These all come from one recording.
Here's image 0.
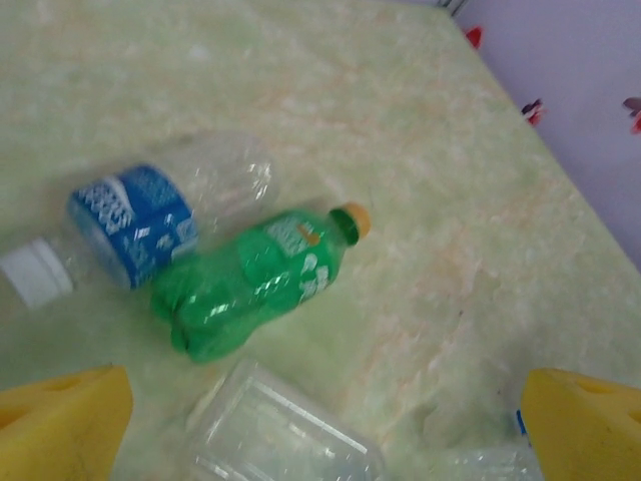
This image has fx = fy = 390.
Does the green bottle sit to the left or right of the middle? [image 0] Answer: left
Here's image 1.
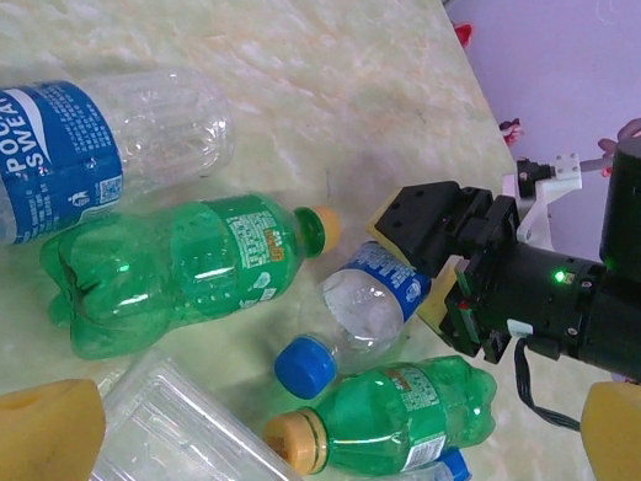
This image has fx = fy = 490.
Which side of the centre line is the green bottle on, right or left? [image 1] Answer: left
